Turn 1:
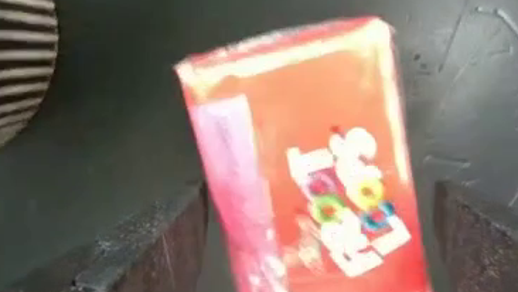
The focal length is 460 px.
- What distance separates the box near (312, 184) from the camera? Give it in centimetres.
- about 11 centimetres
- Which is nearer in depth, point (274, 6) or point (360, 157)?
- point (360, 157)
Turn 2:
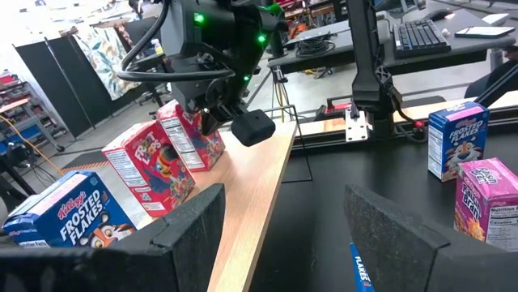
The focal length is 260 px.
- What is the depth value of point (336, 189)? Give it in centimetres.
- about 53 centimetres
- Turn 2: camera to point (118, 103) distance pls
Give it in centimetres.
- about 499 centimetres
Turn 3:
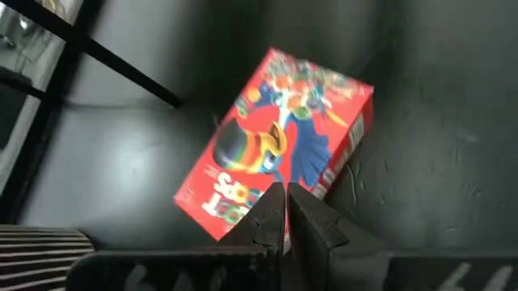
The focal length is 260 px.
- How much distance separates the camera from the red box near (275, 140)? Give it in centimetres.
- about 15 centimetres
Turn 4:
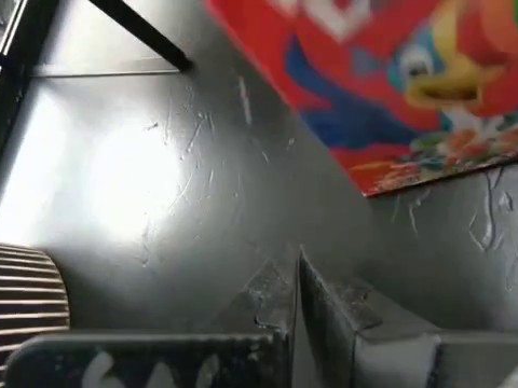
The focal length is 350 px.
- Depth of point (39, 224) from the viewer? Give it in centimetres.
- about 25 centimetres
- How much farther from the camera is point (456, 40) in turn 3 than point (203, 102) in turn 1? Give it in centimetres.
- 6 centimetres
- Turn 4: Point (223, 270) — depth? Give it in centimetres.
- about 16 centimetres
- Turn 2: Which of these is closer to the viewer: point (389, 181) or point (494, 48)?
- point (389, 181)
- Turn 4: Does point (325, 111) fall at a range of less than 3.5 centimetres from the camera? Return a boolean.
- false
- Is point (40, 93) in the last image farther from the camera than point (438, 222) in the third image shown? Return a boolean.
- true
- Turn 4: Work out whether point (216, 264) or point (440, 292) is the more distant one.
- point (216, 264)
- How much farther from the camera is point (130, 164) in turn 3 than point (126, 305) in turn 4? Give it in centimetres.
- 6 centimetres
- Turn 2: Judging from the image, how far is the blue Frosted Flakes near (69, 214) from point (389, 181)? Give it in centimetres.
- about 50 centimetres
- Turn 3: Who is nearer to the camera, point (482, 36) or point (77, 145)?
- point (482, 36)
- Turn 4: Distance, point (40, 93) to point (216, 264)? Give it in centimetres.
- about 24 centimetres
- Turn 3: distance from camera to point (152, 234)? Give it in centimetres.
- about 22 centimetres
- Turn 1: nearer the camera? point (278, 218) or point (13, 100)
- point (278, 218)
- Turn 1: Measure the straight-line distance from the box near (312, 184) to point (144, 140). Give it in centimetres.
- about 13 centimetres
